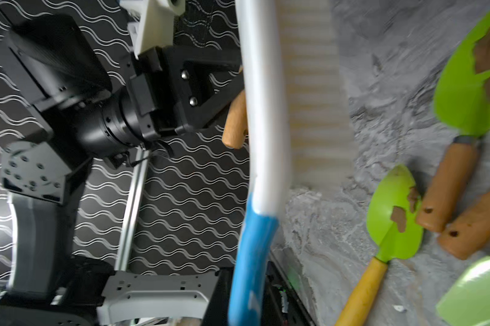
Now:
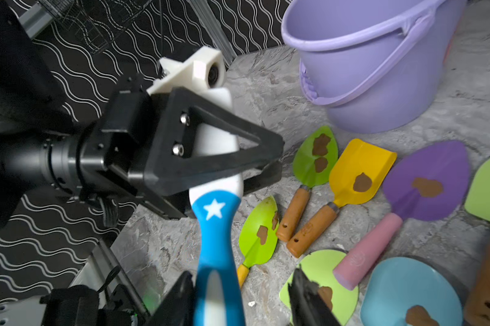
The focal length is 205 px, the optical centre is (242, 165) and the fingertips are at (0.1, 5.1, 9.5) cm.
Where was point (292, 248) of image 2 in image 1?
[448, 245]
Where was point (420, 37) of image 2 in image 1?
out of view
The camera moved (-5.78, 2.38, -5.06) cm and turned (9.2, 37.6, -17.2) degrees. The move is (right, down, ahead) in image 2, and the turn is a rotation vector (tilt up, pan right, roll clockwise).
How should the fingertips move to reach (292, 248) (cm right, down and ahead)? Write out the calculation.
Same point in image 1: (448, 245)
Lens distortion: small
Corrected for the turn = (448, 245) rotated by (-9.2, -37.6, 17.2) degrees = (250, 286)
Disparity in x = 250 - 292 = -42 px
Pixels from centre = 250 - 242 = 8 px
Depth = (focal length × move right - pixels from centre × move ahead) / disparity = (205 × (-5.78) - 8 × (-5.06)) / (-42) = (-1184.9 - (-40.48)) / (-42) = -1144.42 / (-42) = 27.2 cm
Right of the camera ≈ 6.7 cm
Down from the camera ≈ 10.2 cm
Offset = (right, down, depth) - fingertips = (6.7, 10.2, 27.2) - (0.1, 5.1, 9.5) = (6.6, 5.1, 17.7) cm
If I closed now, would that point be between the fingertips? no
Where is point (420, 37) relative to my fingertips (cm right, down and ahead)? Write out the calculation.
Same point in image 1: out of view, so can't triangulate
Depth by eye ≈ 18.4 cm
Right of the camera ≈ 16.0 cm
Down from the camera ≈ -10.8 cm
Offset = (right, down, depth) - fingertips = (16.0, -10.8, 18.4) - (0.1, 5.1, 9.5) = (15.9, -15.9, 8.9) cm
If I closed now, would that point be between the fingertips? no
